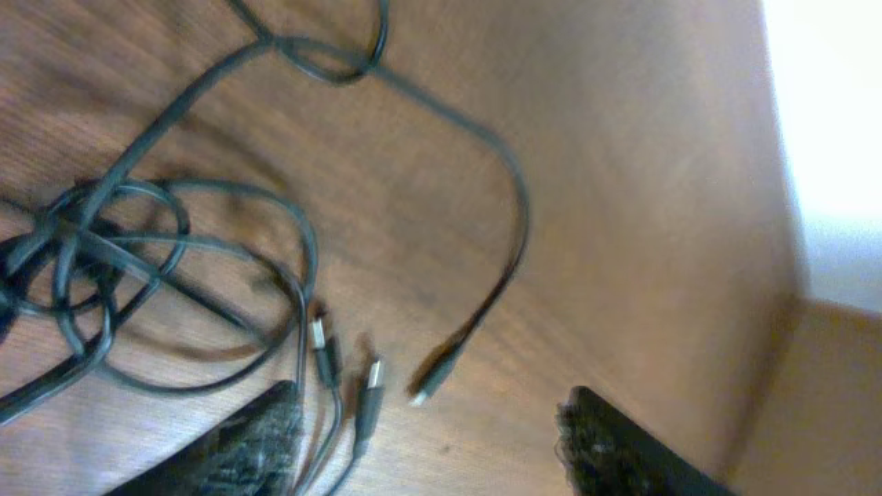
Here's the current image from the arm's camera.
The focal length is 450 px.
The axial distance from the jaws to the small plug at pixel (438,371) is 0.13 metres.
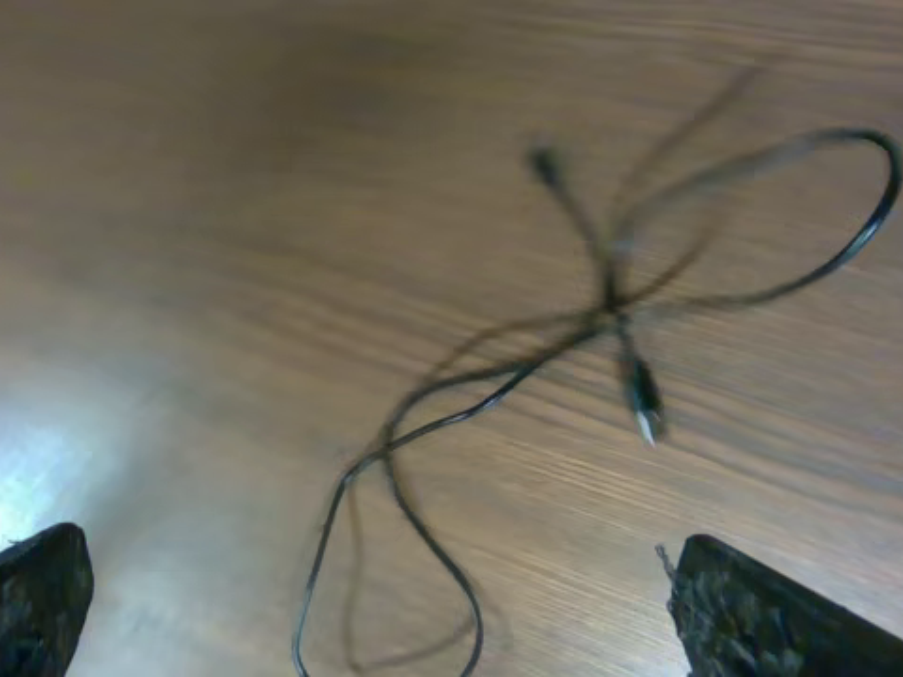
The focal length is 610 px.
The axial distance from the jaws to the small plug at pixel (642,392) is 0.16 metres.
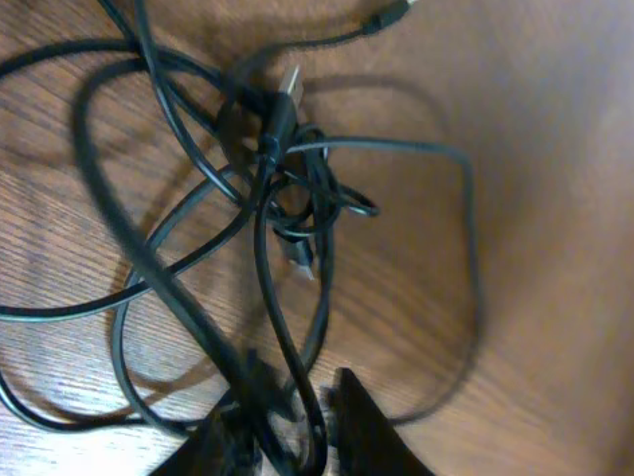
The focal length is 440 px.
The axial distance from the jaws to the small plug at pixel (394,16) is 0.13 metres.
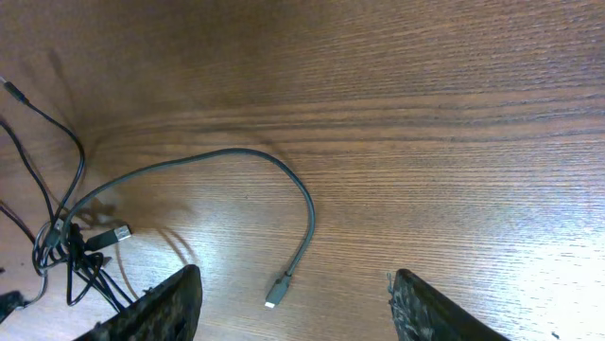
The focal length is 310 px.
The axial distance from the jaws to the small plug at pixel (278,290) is 0.13 metres.
